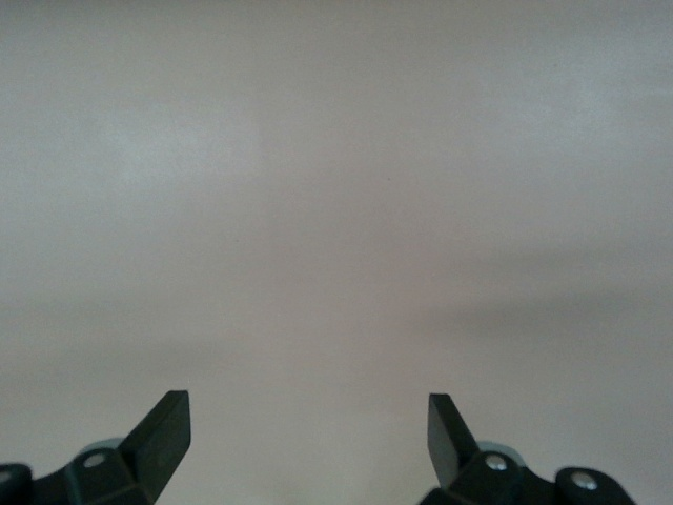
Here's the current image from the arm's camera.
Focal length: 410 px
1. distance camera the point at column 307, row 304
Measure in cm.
55.4 centimetres
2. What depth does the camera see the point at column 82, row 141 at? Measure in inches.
20.8 inches
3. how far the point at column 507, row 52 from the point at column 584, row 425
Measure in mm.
509 millimetres
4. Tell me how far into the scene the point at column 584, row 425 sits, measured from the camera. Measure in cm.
56.4 centimetres
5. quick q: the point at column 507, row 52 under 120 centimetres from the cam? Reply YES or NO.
YES
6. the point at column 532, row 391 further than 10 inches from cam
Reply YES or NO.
YES
